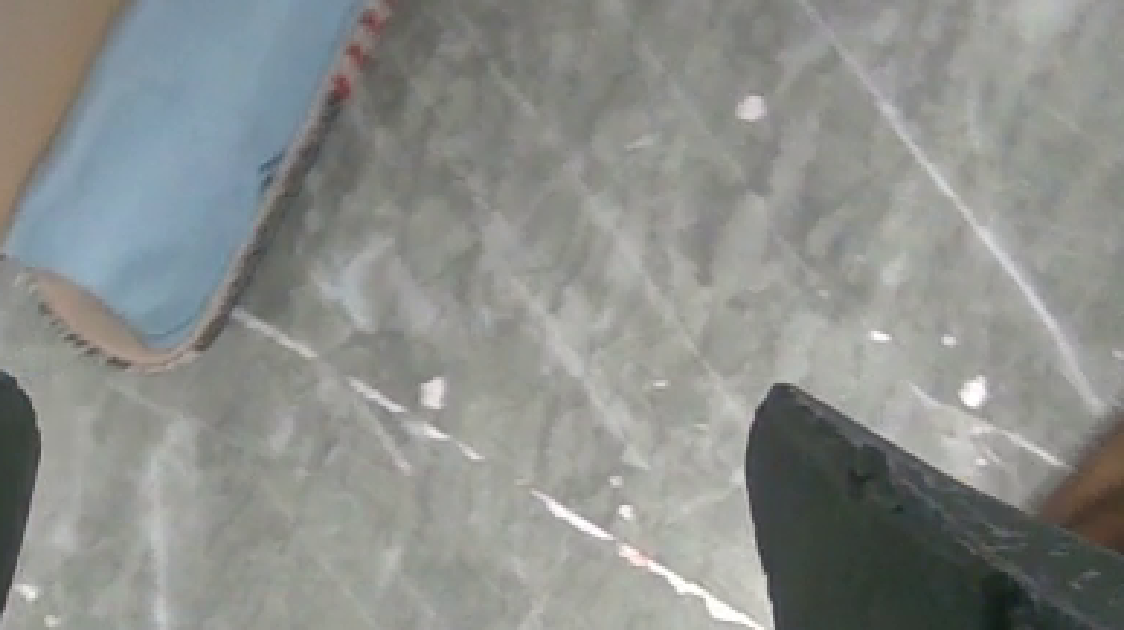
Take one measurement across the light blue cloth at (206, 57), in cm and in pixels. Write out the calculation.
Actual size ≈ 5.2 cm
Edge pixels: (123, 14), (306, 109)
Size in pixels = √((306 - 123)² + (109 - 14)²) = 206 px
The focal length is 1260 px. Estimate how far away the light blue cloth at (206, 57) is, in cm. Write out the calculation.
Depth = focal length · actual size / size in pixels = 1260 · 5.2 / 206 = 31.8 cm
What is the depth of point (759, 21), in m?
0.326
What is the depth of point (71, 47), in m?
0.304
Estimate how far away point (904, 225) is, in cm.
32.7
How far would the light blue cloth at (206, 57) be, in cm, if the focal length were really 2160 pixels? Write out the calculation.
Depth = focal length · actual size / size in pixels = 2160 · 5.2 / 206 = 54.5 cm
